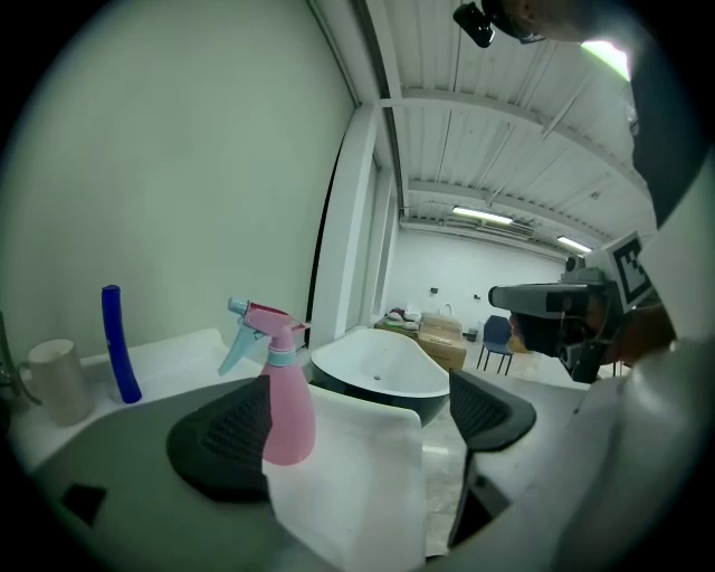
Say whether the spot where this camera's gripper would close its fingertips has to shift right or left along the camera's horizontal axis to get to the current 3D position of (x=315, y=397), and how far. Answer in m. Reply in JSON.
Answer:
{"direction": "left", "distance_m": 0.089}

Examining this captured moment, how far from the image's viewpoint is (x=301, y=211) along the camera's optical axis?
0.831 metres

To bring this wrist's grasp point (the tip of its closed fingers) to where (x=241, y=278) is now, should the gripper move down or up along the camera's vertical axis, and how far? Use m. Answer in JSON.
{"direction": "up", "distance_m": 0.086}

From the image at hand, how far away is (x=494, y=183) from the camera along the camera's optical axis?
2061 millimetres

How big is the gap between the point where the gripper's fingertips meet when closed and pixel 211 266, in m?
0.577

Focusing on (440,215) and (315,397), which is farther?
(440,215)

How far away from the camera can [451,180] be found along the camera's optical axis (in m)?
2.395

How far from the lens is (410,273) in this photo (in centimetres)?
418.1

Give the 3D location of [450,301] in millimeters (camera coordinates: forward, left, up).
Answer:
(3883, -2258, -337)

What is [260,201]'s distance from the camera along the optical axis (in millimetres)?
565

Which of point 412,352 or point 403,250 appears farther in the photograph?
point 403,250

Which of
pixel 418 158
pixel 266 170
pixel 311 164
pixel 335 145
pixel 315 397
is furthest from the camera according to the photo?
pixel 418 158

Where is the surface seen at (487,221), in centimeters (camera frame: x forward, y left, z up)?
(310.5, -286.0, 147.4)

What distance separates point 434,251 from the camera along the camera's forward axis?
4012mm

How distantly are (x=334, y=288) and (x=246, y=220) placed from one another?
2.327 feet

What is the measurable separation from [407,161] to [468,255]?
287.1 centimetres

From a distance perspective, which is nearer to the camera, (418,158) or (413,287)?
(418,158)

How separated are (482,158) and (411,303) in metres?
3.323

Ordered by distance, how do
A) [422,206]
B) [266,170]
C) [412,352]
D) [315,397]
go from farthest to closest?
1. [422,206]
2. [412,352]
3. [266,170]
4. [315,397]

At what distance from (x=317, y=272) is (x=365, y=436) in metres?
1.048

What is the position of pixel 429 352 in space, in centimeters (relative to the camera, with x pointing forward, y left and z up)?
(170.5, -76.5, -71.3)

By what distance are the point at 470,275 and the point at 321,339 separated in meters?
4.018

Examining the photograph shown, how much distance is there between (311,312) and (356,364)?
0.632m

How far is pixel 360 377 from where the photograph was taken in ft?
4.348

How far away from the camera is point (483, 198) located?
7.717 ft

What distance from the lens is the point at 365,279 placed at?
2.105 metres

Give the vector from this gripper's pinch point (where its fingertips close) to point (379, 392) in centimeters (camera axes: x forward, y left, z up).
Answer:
(36.7, -5.4, -27.7)
